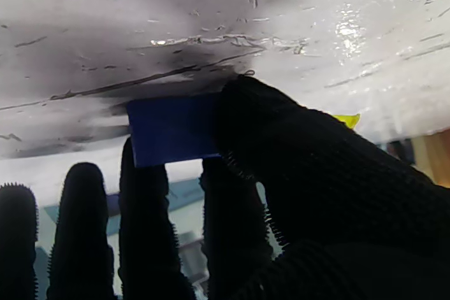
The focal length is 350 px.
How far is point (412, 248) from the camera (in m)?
0.05
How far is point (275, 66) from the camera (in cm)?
10.0
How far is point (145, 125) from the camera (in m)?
0.10
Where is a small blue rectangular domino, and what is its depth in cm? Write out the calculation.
Location: (171, 128)
Endpoints: (171, 96), (179, 161)
Size in the image = √((179 - 171)² + (161 - 96)²) = 65 px
Real size ≈ 2.0 cm
Distance = focal length × real size / size in the image = 350 × 2.0 / 65 = 10.8 cm
